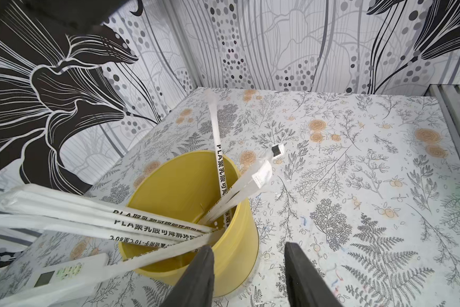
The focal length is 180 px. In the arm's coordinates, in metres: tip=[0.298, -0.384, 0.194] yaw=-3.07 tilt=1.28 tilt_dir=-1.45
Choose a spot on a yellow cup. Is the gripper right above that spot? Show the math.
Yellow cup: at (178, 192)
Where the gripper would land: below the picture
Error right in the picture ≈ -0.099 m
Error up in the picture ≈ 0.092 m
Picture right, in the arm's axes = (cos(yaw), sin(yaw)) = (cos(-3.07), sin(-3.07)) = (-0.997, -0.072)
Picture up, in the arm's axes = (-sin(yaw), cos(yaw)) = (0.072, -0.997)
Move = error right × picture right + error up × picture up = -0.099 × (-0.997, -0.072) + 0.092 × (0.072, -0.997) = (0.105, -0.085) m
Target = tip + move = (0.298, -0.384) + (0.105, -0.085) = (0.403, -0.469) m
Distance to move = √(0.105² + (-0.085)²) = 0.135 m
Lined up (within 0.02 m)? 0.135 ≥ 0.02, so no
